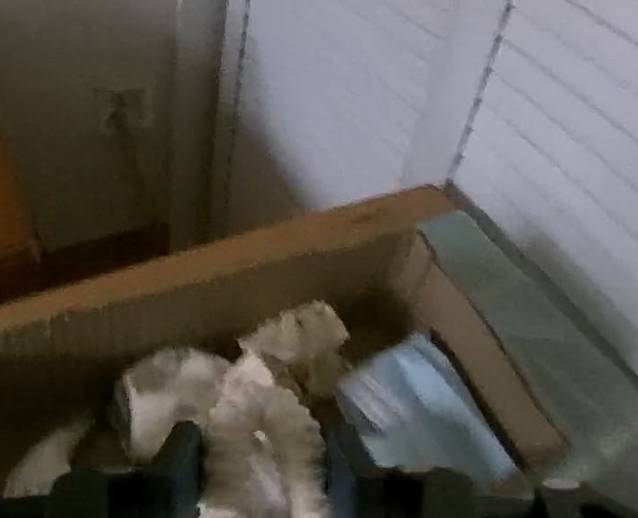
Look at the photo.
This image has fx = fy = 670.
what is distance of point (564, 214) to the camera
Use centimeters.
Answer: about 42.8 cm
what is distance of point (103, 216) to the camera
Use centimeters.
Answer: about 102.2 cm
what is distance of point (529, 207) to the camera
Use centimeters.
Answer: about 45.4 cm
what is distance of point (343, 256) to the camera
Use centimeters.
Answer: about 31.8 cm
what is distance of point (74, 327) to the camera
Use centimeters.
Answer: about 25.9 cm
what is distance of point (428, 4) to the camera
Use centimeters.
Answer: about 52.8 cm
